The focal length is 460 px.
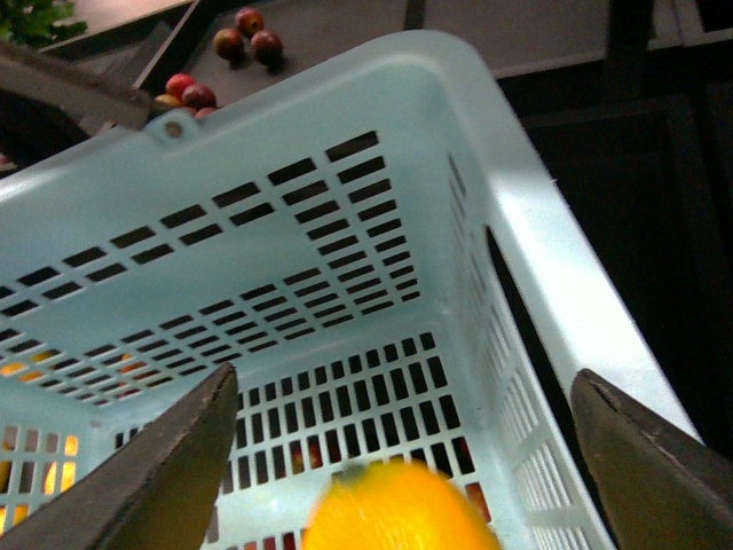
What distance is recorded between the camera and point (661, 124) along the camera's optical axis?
0.585 metres

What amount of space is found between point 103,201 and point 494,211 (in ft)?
0.597

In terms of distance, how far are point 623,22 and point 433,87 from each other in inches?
20.11

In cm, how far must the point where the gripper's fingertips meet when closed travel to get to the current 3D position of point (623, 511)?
4.7

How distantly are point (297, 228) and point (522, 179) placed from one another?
13.6 centimetres

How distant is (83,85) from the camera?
17.6 centimetres

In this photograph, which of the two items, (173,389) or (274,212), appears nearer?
(274,212)

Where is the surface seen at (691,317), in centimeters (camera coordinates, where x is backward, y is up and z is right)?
(-46.6, -3.9, 33.5)

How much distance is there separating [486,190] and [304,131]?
3.60 inches

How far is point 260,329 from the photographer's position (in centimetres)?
33.2

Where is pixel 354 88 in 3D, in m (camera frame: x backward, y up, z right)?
(-0.200, 0.084, -0.005)

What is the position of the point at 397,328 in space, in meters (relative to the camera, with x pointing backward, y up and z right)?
(-0.357, -0.037, 0.024)

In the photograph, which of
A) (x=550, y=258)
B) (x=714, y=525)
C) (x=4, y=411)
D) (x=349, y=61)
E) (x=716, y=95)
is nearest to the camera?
(x=714, y=525)

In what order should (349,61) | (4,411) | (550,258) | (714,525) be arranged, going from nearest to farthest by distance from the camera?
(714,525) → (550,258) → (349,61) → (4,411)

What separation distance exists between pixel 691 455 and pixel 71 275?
0.281 m

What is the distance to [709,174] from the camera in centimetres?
52.6

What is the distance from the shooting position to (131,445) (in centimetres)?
7.2

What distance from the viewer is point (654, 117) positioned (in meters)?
0.583

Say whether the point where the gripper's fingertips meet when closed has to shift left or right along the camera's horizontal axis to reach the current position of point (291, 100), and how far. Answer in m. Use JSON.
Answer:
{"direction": "left", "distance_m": 0.041}

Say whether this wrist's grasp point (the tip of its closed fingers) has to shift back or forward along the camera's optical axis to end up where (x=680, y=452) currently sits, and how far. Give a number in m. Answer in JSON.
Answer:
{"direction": "back", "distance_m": 0.028}

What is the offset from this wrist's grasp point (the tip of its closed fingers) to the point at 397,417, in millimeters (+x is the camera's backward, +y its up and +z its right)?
(-230, -77, 15)

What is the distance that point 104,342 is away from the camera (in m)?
0.299

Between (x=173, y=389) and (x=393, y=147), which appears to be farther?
(x=173, y=389)

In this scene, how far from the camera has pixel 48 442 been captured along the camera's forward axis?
330 mm

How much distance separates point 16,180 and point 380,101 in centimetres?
17.5

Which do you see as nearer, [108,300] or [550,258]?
[550,258]

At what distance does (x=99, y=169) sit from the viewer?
0.676 feet
